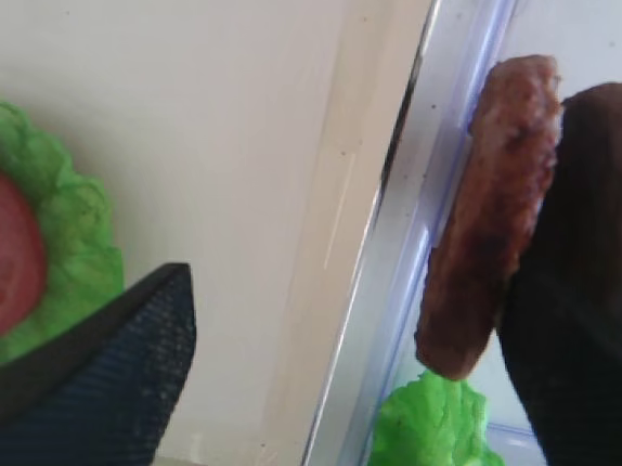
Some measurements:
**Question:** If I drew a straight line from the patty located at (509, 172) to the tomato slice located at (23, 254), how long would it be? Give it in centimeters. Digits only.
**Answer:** 16.5

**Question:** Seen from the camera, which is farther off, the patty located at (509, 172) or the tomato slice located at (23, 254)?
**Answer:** tomato slice

